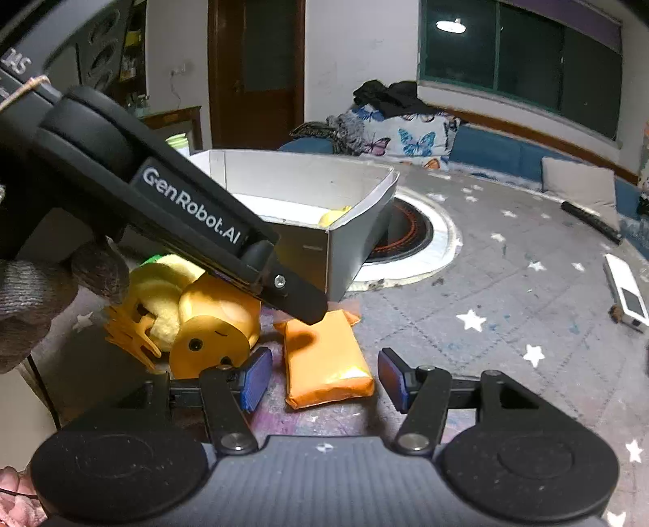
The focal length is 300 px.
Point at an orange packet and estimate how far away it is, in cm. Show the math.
Position in the image: (325, 357)
Edges: (286, 364), (360, 351)
Size in pixels = √((360 − 286)² + (364 − 351)²) = 75 px
Actual size ≈ 4.1 cm
Distance from the camera = focal length × actual size / size in pixels = 300 × 4.1 / 75 = 16.4 cm
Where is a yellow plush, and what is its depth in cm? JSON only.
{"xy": [162, 292], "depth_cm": 16.5}
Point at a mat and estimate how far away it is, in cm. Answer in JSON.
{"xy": [486, 277], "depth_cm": 26.6}
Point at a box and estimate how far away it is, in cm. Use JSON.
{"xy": [345, 247], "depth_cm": 20.3}
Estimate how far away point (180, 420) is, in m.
0.136
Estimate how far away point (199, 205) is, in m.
0.073
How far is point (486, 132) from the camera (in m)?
1.530
